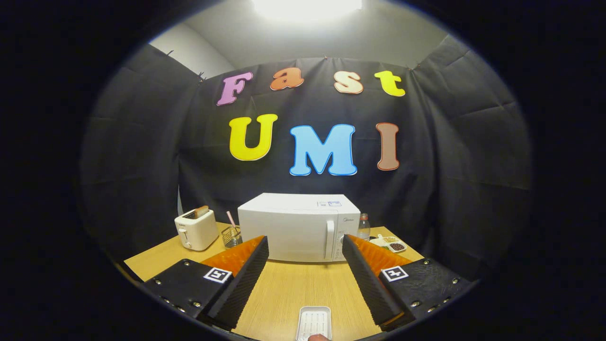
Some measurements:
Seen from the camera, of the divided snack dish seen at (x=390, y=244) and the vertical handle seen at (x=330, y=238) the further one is the divided snack dish.
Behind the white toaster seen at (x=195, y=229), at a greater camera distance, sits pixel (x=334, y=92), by thirty-three centimetres.
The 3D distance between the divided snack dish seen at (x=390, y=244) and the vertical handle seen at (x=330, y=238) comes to thirty-three centimetres.
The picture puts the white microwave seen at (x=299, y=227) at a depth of forty-five centimetres.
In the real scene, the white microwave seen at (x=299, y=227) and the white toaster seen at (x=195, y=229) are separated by forty-one centimetres, point to point.
